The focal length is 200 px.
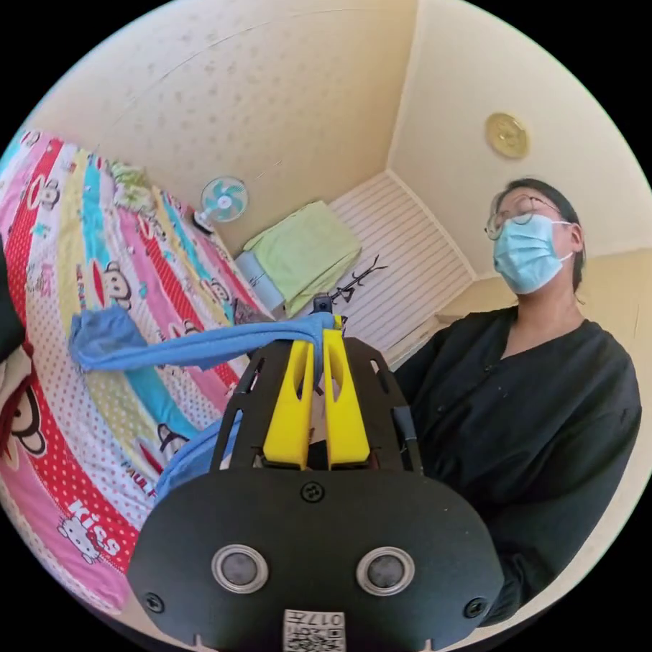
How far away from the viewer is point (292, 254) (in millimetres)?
2335

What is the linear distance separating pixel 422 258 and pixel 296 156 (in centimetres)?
213.7

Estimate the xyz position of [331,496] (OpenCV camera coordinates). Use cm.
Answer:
(0.2, 4.6, 4.3)

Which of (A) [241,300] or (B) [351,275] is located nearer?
(A) [241,300]

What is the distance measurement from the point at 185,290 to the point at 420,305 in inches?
110.51

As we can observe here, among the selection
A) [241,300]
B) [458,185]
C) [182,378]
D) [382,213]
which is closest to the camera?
[182,378]

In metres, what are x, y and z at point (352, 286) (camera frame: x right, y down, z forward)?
(0.353, -0.524, 2.645)

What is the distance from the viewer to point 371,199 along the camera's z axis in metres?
2.677

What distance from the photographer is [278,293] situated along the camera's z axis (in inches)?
92.55

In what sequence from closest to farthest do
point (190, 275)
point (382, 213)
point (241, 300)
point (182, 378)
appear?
point (182, 378) < point (190, 275) < point (241, 300) < point (382, 213)

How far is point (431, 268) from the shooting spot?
269.2cm

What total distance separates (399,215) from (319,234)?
1.316 m

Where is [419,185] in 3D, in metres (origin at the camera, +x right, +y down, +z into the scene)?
(1.358, -2.056, 2.354)

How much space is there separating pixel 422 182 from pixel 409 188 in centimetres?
35.6

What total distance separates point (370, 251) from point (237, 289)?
2.032 metres

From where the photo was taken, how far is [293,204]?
224.5cm

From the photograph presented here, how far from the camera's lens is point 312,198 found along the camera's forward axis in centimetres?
235.6

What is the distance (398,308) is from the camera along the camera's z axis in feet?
8.982

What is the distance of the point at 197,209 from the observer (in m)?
1.355

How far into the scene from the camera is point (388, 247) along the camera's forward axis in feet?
8.830

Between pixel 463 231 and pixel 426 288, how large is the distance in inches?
39.76

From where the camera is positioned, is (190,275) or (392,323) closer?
(190,275)
